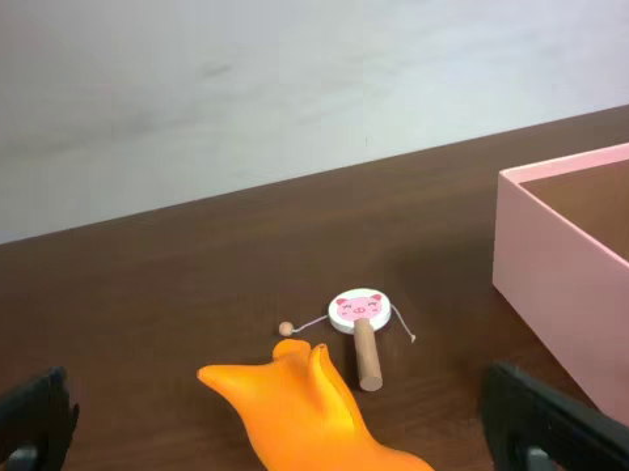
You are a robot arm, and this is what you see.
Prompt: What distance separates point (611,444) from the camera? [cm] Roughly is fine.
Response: 6 cm

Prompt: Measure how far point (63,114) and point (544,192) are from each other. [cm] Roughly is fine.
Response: 57 cm

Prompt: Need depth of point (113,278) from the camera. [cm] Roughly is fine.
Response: 48 cm

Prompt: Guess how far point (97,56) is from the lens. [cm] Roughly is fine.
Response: 52 cm

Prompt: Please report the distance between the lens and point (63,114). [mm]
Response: 547 mm

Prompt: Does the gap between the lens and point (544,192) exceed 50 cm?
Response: Nope

